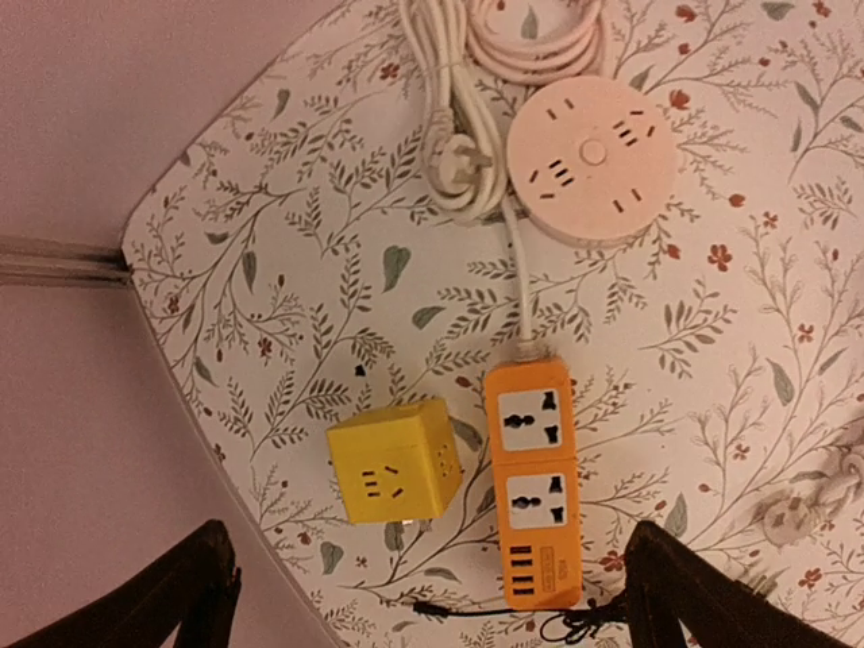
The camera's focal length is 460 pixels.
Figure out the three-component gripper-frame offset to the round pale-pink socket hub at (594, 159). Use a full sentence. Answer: In the tool frame, the round pale-pink socket hub at (594, 159) is offset from the fingertips by 92 millimetres right, 67 millimetres up and 189 millimetres forward.
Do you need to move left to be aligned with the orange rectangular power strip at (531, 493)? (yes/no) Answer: no
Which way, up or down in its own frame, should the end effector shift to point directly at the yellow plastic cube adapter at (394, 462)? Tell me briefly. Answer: Go down.
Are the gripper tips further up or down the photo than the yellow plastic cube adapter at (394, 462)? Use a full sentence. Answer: The gripper tips are further down in the photo.
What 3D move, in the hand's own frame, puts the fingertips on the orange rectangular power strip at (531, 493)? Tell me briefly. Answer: Go 59 millimetres right, 109 millimetres down and 120 millimetres forward.
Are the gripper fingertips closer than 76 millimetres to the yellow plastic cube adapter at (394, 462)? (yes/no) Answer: no
